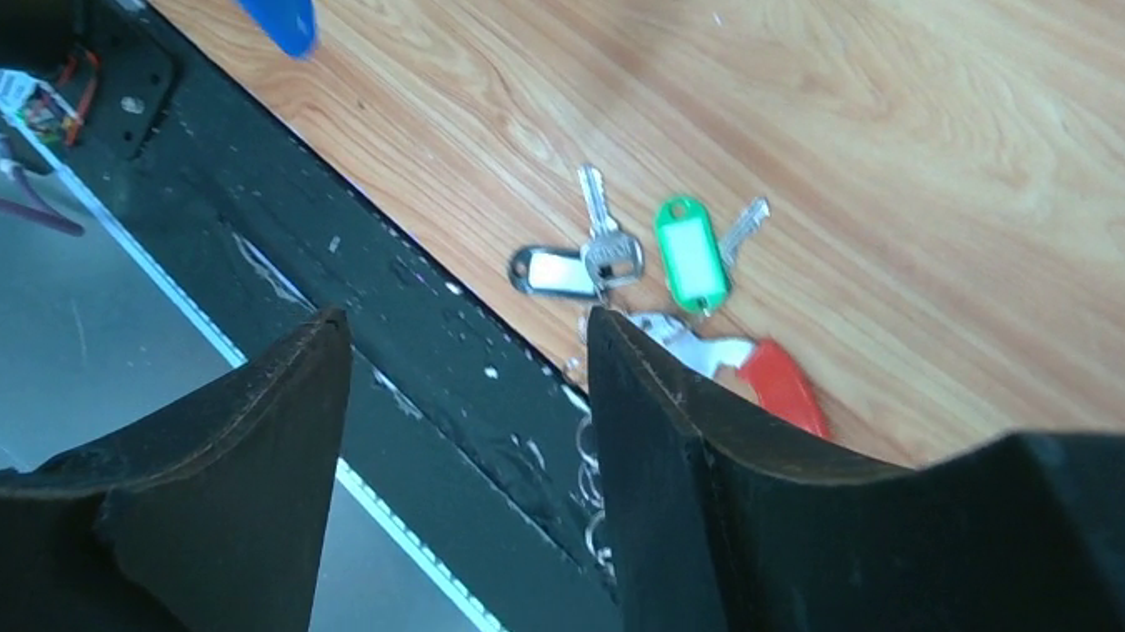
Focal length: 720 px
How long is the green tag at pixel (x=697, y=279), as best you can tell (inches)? 2.0 in.
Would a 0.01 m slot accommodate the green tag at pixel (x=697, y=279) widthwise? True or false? False.
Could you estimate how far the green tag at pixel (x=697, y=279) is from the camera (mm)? 294 mm.
